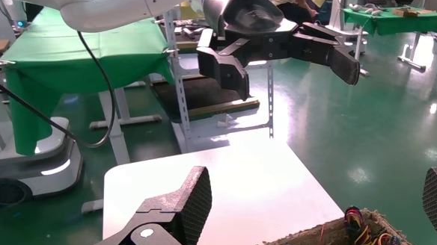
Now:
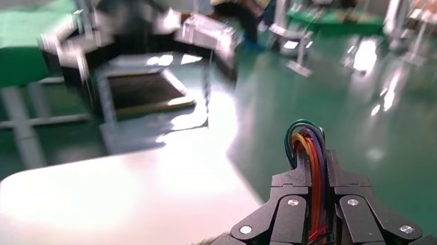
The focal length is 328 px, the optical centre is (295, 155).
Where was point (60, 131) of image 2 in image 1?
[138, 130]
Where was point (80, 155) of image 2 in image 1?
[155, 152]
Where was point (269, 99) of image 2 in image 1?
[325, 98]
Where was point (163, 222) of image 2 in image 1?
[244, 214]
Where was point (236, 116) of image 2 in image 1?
[292, 115]
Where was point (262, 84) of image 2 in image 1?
[317, 83]
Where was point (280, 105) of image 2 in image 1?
[337, 104]
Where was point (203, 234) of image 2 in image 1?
[281, 227]
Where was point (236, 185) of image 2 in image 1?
[308, 182]
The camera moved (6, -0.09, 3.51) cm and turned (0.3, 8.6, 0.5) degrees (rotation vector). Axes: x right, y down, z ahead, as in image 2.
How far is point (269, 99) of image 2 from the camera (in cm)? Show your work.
In image 1: (325, 98)
Lens distortion: small
Without the rotation = (325, 98) rotated by (-0.3, -8.6, -0.5) degrees = (275, 100)
Disparity in x = 275 - 269 = 6 px, too small to triangulate
Depth by eye ≈ 295.6 cm
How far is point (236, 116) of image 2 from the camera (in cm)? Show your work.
In image 1: (292, 115)
Lens distortion: small
Without the rotation = (292, 115) rotated by (-0.3, -8.6, -0.5) degrees = (242, 116)
Disparity in x = 242 - 236 = 6 px, too small to triangulate
Depth by eye ≈ 264.9 cm
